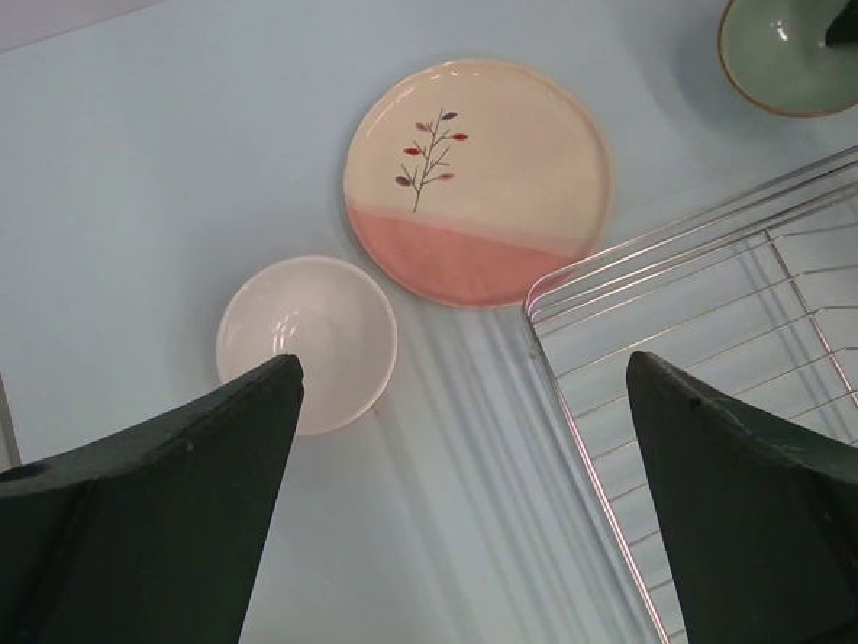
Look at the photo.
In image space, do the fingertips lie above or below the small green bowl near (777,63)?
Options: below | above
below
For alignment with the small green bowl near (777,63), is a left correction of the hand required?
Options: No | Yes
No
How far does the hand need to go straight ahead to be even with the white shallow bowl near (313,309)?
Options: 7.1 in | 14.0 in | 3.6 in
7.1 in
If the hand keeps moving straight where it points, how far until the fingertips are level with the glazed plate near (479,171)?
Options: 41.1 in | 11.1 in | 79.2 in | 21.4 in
11.1 in
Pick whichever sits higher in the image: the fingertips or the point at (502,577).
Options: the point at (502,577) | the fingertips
the fingertips
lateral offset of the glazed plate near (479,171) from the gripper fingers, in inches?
right 0.4 in
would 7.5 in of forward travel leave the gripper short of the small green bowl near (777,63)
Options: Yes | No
Yes
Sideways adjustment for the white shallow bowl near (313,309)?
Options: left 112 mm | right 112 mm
left 112 mm
